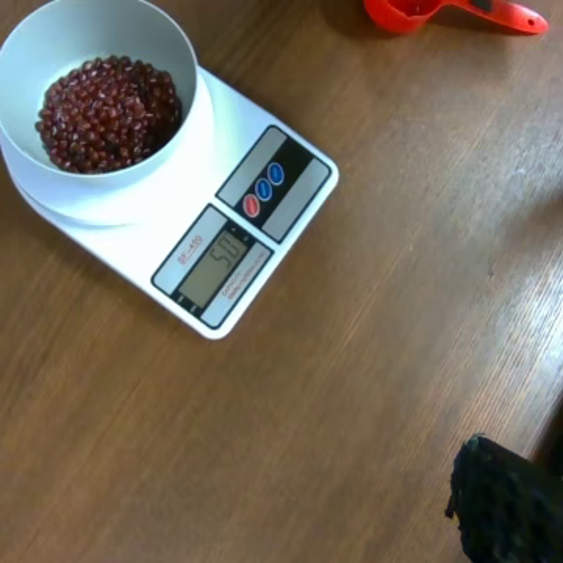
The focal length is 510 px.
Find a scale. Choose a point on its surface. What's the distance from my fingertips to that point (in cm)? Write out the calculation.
Where the fingertips would meet: at (221, 462), depth: about 9.5 cm
Scale: at (191, 232), depth: about 34.3 cm
Ahead = object depth - fingertip depth = 34.3 - 9.5 = 24.8 cm
Right of the fingertips: about -2.2 cm
Down from the fingertips: about -6.8 cm
Total distance = sqrt(ahead^2 + right^2 + down^2) = sqrt(24.8^2 + (-2.2)^2 + (-6.8)^2) = 25.8 cm
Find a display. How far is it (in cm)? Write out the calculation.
Position in the image: (222, 257)
Edge pixels: (189, 300), (237, 237)
Apparent span = sqrt((237 - 189)^2 + (300 - 237)^2) = 79 px
Real span: about 5.3 cm
Depth = focal length * real span / apparent span = 510 * 5.3 / 79 = 34.2 cm
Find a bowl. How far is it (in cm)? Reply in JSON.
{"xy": [74, 32], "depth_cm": 32.3}
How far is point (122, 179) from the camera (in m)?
0.30
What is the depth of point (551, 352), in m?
0.35
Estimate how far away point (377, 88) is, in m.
0.39
